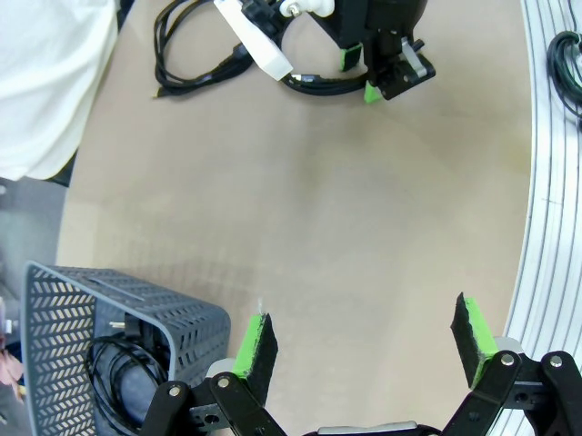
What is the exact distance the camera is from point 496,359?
0.083 m

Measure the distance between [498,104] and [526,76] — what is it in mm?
63

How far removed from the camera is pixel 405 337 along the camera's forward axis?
0.305m

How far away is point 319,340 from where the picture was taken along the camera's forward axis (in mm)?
324

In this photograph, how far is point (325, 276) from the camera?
12.94 inches

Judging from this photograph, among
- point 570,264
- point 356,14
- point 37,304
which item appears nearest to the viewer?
point 356,14

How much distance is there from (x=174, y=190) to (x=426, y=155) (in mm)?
286

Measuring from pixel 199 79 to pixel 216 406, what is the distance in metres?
0.371

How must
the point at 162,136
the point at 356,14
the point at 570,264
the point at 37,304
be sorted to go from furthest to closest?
1. the point at 162,136
2. the point at 37,304
3. the point at 570,264
4. the point at 356,14

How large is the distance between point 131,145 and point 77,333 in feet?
0.865

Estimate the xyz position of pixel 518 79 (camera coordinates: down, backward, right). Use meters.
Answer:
(-0.168, -0.294, 0.265)

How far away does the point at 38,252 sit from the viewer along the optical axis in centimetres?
163.9

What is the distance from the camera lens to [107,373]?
1.238 ft

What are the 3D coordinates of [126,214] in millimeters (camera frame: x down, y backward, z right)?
(-11, -392, -214)

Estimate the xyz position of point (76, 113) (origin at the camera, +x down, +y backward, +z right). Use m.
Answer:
(-0.171, -0.415, -0.333)

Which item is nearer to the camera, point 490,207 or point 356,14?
point 356,14

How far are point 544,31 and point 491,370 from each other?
45.4cm

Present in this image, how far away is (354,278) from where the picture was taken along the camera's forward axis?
322 millimetres

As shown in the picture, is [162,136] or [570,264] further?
[162,136]

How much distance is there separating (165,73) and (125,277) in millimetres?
265

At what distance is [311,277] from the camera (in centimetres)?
33.1

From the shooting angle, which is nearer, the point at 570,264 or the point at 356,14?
the point at 356,14

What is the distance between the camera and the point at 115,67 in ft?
1.389
